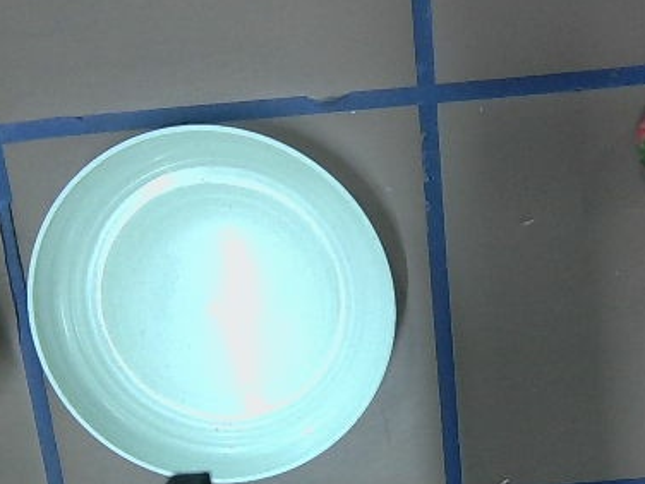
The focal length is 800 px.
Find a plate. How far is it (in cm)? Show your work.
Location: (213, 285)
Endpoints: (30, 275), (393, 330)
Apparent size = sqrt((393 - 30)^2 + (330 - 275)^2) = 367 px
Physical size: about 19.6 cm
Depth = focal length * physical size / apparent size = 800 * 19.6 / 367 = 42.7 cm
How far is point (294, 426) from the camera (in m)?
0.46
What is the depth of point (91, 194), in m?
0.42
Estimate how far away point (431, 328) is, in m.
0.46
